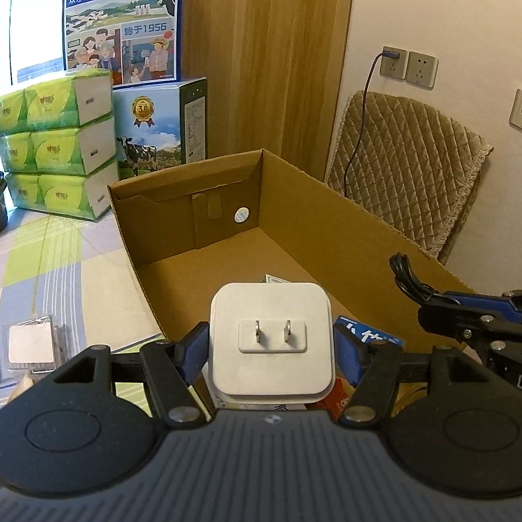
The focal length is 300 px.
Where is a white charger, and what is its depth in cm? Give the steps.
Pixel: (270, 334)
Edges: (209, 343), (332, 343)
Size in pixels = 332 - 209 = 123 px
True size ≈ 5.5 cm
Distance from the camera = focal length × true size / size in pixels = 300 × 5.5 / 123 = 13.4 cm
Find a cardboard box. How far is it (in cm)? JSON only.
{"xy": [161, 122], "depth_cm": 44.6}
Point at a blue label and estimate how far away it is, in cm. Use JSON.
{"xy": [370, 332], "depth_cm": 28.0}
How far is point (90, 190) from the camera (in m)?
0.412
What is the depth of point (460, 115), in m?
0.540
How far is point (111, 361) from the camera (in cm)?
8.2
